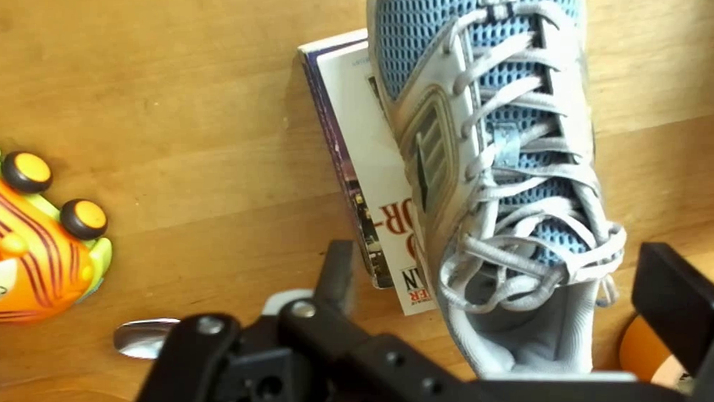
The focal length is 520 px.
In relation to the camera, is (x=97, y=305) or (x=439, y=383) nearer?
(x=439, y=383)

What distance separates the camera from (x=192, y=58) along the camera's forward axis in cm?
32.7

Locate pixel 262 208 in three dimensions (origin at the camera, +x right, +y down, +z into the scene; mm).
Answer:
(-65, 5, 368)

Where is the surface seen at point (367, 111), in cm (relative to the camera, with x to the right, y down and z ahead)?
(0.6, -5.0, 29.3)

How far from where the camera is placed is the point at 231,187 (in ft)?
1.19

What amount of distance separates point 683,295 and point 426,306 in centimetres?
23.0

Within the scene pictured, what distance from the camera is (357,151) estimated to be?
30.6 cm

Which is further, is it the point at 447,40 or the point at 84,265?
the point at 84,265

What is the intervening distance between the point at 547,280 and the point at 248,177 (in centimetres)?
22.6

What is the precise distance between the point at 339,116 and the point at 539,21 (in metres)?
0.14

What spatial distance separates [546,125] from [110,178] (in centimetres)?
29.0

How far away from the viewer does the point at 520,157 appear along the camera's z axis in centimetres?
19.3

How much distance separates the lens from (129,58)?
32.8 centimetres

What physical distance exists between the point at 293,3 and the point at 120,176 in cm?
16.3

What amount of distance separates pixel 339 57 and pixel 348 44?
1.1 centimetres

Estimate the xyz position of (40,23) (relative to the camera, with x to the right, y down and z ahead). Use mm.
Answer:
(-185, -104, 322)

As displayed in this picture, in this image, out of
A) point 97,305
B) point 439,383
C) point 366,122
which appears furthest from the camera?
point 97,305

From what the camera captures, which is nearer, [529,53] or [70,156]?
[529,53]

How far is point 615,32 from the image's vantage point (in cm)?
31.5

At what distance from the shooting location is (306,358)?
109 mm

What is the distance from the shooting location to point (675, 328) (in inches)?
5.14

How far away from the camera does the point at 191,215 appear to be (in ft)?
1.22

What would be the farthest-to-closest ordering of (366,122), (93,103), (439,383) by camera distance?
(93,103)
(366,122)
(439,383)
